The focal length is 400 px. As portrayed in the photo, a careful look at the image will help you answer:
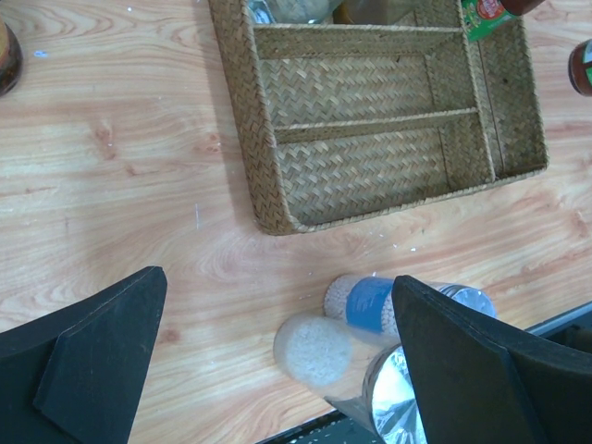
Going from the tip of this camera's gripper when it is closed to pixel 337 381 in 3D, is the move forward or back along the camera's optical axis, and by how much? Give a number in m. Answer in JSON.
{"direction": "forward", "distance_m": 0.122}

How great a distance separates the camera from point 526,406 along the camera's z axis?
68 millimetres

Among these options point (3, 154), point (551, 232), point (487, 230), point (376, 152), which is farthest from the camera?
point (551, 232)

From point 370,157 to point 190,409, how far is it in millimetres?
302

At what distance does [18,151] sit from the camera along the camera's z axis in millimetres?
289

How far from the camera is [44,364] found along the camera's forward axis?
0.072m

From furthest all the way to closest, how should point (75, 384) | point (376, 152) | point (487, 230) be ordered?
point (487, 230)
point (376, 152)
point (75, 384)

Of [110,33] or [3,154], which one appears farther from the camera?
[110,33]

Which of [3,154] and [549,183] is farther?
[549,183]

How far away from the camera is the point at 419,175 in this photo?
46.5 cm

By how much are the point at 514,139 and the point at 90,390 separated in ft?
1.787

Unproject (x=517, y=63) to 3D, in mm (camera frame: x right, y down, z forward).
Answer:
(262, -188, 483)

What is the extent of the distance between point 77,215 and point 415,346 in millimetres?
279

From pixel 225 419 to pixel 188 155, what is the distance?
0.234 m

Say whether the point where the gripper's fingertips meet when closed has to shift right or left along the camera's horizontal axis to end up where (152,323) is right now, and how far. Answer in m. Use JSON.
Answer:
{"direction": "left", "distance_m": 0.042}

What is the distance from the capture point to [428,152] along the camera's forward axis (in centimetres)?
47.3

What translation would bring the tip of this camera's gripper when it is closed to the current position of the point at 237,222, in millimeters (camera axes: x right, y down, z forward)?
(-46, -20, 214)

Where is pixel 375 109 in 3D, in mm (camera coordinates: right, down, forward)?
(86, -123, 442)

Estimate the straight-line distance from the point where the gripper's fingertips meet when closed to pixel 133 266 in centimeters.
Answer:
21.3

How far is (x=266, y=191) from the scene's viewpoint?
33.6cm

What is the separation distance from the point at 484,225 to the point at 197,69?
15.12 inches

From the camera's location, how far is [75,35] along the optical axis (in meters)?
0.312

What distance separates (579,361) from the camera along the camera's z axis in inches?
2.79

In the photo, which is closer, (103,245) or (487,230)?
(103,245)

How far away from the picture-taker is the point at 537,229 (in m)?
0.554

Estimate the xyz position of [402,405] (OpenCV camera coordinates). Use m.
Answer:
(0.064, 0.111, 0.242)

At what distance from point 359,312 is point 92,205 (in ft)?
0.773
